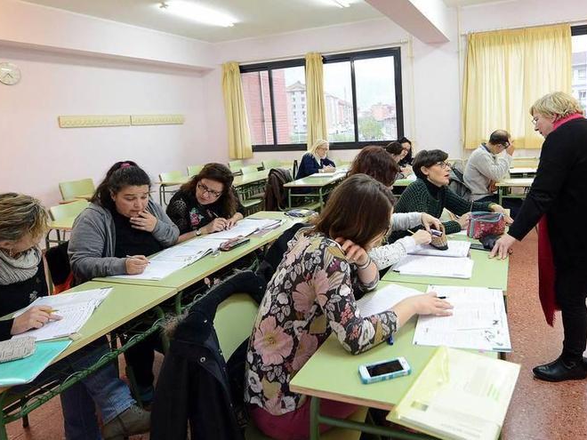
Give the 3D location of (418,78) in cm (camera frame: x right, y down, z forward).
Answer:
(181, -205, 703)

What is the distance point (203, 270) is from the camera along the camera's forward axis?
2141 mm

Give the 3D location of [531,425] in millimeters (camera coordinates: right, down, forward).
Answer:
(1005, 868, 2045)

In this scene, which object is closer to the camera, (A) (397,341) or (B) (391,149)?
(A) (397,341)

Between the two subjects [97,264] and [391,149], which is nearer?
[97,264]

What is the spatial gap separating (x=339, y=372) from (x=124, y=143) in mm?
6396

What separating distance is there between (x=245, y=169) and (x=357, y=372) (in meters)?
5.73

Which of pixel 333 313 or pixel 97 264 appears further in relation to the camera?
pixel 97 264

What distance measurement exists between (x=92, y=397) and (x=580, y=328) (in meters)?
2.11

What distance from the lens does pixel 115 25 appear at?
20.8 feet

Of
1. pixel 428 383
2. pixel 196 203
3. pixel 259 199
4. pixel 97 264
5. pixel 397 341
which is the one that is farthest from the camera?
pixel 259 199

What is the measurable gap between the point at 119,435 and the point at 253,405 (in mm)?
858

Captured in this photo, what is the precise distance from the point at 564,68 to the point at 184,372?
259 inches

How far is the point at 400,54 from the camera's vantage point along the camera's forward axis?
7094 millimetres

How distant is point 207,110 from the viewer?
860 cm

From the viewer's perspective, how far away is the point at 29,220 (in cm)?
164

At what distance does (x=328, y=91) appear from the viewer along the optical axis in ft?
25.4

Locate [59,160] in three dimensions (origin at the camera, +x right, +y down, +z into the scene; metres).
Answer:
(-2.89, -0.74, 5.98)

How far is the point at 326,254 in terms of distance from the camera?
4.21ft

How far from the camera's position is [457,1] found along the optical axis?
20.3 ft

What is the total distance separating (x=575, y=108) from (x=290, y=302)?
5.27ft

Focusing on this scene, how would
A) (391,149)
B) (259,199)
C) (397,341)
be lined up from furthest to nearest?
(259,199) > (391,149) > (397,341)

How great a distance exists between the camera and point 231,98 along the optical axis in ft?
27.0
